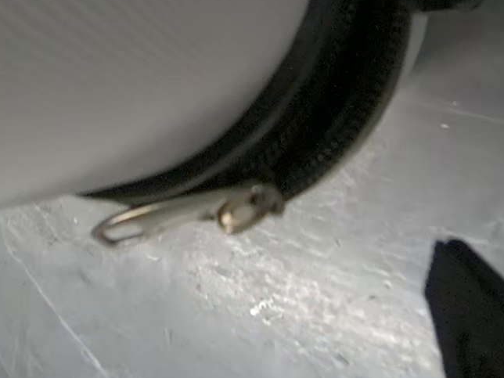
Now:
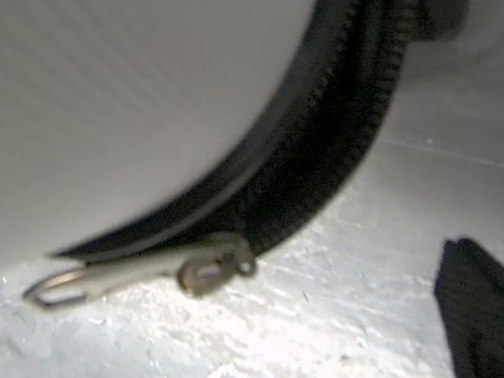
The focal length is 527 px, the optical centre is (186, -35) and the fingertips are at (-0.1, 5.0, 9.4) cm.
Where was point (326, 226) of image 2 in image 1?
[356, 179]
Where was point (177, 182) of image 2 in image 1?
[204, 133]
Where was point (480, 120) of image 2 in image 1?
out of view
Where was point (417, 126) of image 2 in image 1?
[443, 89]
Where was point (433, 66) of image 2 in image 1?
[457, 34]
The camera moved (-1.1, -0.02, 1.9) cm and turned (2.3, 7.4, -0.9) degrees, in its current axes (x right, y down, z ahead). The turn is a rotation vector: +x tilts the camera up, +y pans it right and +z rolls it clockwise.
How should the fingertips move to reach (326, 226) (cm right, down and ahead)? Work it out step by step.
Same point in image 1: (356, 179)
Lens distortion: small
With the camera's turn undone = (356, 179) rotated by (-2.3, -7.4, 0.9) degrees = (282, 199)
Disparity in x = 282 − 326 = -44 px
Pixels from centre = 282 − 186 = 96 px
Depth = (focal length × move right − pixels from centre × move ahead) / disparity = (527 × (-1.1) − 96 × 1.9) / (-44) = (-579.7 − 182.4) / (-44) = -762.1 / (-44) = 17.3 cm
Right of the camera ≈ 4.6 cm
Down from the camera ≈ 8.0 cm
Offset = (right, down, depth) − fingertips = (4.6, 8.0, 17.3) − (-0.1, 5.0, 9.4) = (4.7, 3.0, 7.9) cm
Would closing now pinch that exact spot? no
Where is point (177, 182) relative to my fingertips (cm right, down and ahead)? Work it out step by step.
Same point in image 1: (204, 133)
Lens distortion: small
With the camera's turn undone = (204, 133) rotated by (-2.3, -7.4, 0.9) degrees = (133, 157)
Disparity in x = 133 − 177 = -44 px
Pixels from centre = 133 − 186 = -53 px
Depth = (focal length × move right − pixels from centre × move ahead) / disparity = (527 × (-1.1) − (-53) × 1.9) / (-44) = (-579.7 − (-100.7)) / (-44) = -479 / (-44) = 10.9 cm
Right of the camera ≈ -0.2 cm
Down from the camera ≈ 4.2 cm
Offset = (right, down, depth) − fingertips = (-0.2, 4.2, 10.9) − (-0.1, 5.0, 9.4) = (-0.1, -0.8, 1.5) cm
Would closing now pinch that exact spot? no
